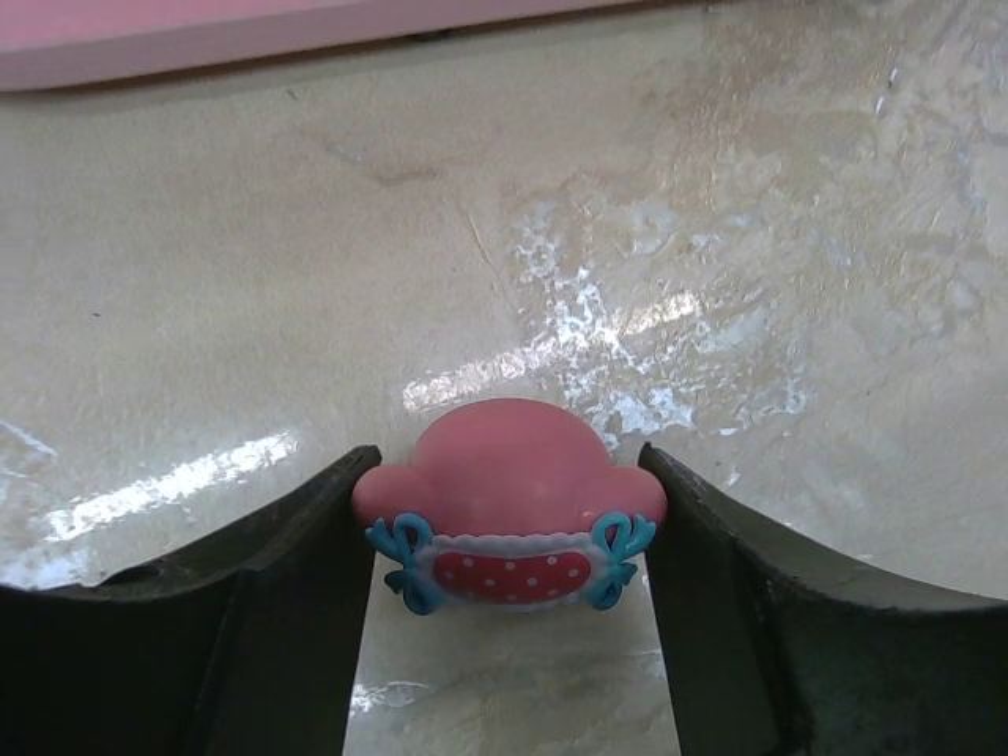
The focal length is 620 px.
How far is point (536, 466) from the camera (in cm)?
11.5
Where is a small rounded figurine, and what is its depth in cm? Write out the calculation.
Pixel: (512, 511)
Edge pixels: (355, 509), (665, 501)
Span in pixels = √((665 - 355)² + (509 - 501)²) = 310 px
True span ≈ 5.9 cm
Depth = focal length × true span / span in pixels = 620 × 5.9 / 310 = 11.8 cm
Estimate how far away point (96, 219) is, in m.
0.169
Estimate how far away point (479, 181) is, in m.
0.174
